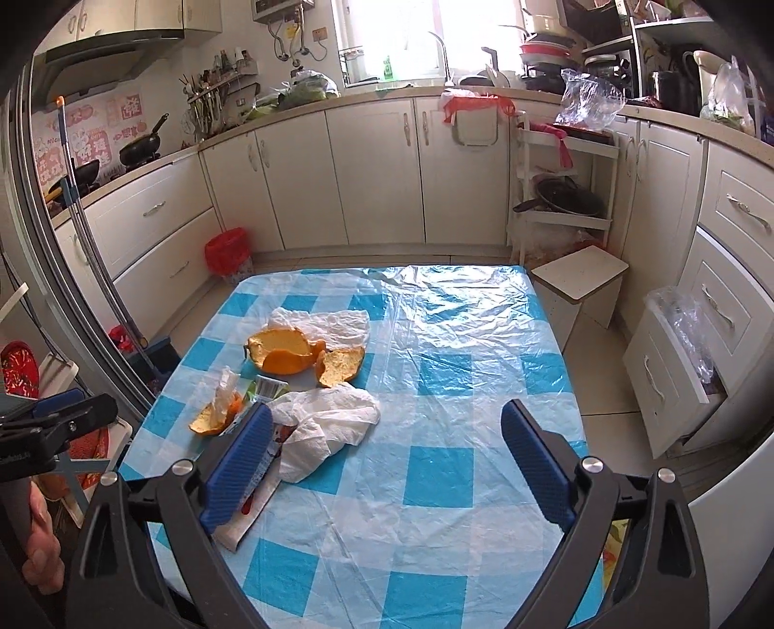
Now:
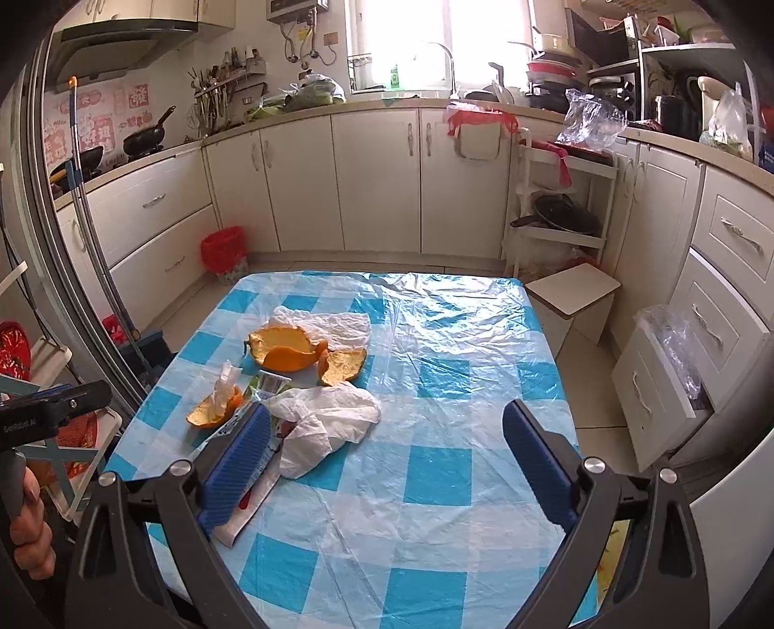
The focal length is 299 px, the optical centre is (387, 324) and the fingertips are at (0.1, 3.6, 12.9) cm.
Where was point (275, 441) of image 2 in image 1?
[275, 445]
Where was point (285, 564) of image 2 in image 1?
[286, 568]
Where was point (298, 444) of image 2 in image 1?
[297, 448]
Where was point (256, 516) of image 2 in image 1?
[258, 521]
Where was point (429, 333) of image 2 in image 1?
[429, 327]
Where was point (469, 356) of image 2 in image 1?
[471, 350]
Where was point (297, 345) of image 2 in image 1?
[295, 347]
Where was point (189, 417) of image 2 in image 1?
[192, 425]
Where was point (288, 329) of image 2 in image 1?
[286, 331]
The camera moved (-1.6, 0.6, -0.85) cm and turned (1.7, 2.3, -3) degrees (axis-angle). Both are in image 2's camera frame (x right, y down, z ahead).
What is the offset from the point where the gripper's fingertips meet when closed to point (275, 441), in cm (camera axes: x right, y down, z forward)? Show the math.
In image 1: (275, 445)
Lens distortion: too large to triangulate
Estimated depth ~ 24.1 cm
Right of the camera ~ -10.0 cm
Down from the camera ~ 10.5 cm
Offset = (right, down, depth) - fingertips = (-10.0, 10.5, 24.1) - (0.1, 3.6, 12.9) = (-10.1, 6.9, 11.2) cm
Between the fingers? no
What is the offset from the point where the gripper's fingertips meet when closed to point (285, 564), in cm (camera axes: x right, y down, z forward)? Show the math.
In image 1: (286, 568)
Lens distortion: too large to triangulate
Estimated depth ~ 16.1 cm
Right of the camera ~ -7.7 cm
Down from the camera ~ 18.2 cm
Offset = (right, down, depth) - fingertips = (-7.7, 18.2, 16.1) - (0.1, 3.6, 12.9) = (-7.8, 14.6, 3.2) cm
Between the fingers? no
